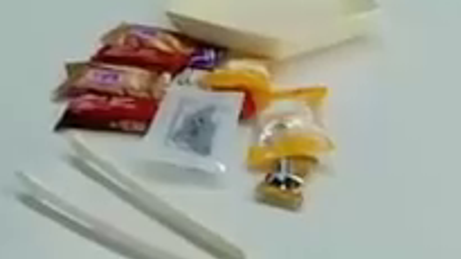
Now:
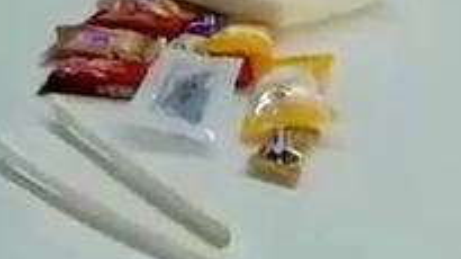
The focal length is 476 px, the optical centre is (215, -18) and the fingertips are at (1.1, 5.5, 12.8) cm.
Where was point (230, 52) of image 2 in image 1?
[232, 87]
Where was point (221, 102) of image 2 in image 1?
[227, 134]
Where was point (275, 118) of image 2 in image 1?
[277, 148]
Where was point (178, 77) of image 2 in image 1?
[186, 113]
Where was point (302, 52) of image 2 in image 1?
[298, 85]
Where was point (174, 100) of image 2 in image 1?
[184, 134]
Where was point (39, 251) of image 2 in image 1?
out of view
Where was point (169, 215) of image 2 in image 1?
[187, 239]
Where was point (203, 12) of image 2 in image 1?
[202, 46]
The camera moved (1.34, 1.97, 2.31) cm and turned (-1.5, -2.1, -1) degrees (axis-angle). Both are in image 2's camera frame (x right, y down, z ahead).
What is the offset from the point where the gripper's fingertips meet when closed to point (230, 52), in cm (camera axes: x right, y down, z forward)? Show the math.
Same point in image 1: (232, 87)
Lens distortion: small
With the camera's turn undone = (232, 87) rotated by (1.5, 2.1, 1) degrees = (248, 75)
Shift in y = 75 - 52 = 23 px
Pixels from centre = 75 - (-18) = 93 px
Depth = (focal length * move down - pixels from centre * move ahead) / shift = (476 * 1.97 - 93 * 2.31) / 23 = (937.72 - 214.83) / 23 = 722.89 / 23 = 31.4 cm
Right of the camera = (x - centre x) * depth / focal length = (230 - 215) * 31.4 / 476 = 1.0 cm
Down from the camera = (y - centre y) * depth / focal length = (52 - (-18)) * 31.4 / 476 = 4.6 cm
Offset = (right, down, depth) - fingertips = (1.0, 4.6, 31.4) - (1.1, 5.5, 12.8) = (-0.1, -0.9, 18.6) cm
Is that point where the fingertips would close? no
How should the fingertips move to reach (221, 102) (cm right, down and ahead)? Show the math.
Same point in image 1: (227, 134)
Lens distortion: small
With the camera's turn undone = (227, 134) rotated by (1.5, 2.1, 1) degrees = (242, 121)
Shift in x = 242 - 221 = 21 px
Pixels from centre = 242 - 215 = 27 px
Depth = (focal length * move right - pixels from centre * move ahead) / shift = (476 * 1.34 - 27 * 2.31) / 21 = (637.84 - 62.37) / 21 = 575.47 / 21 = 27.4 cm
Right of the camera ≈ 0.3 cm
Down from the camera ≈ 7.1 cm
Offset = (right, down, depth) - fingertips = (0.3, 7.1, 27.4) - (1.1, 5.5, 12.8) = (-0.8, 1.6, 14.6) cm
Is that point where the fingertips would close? no
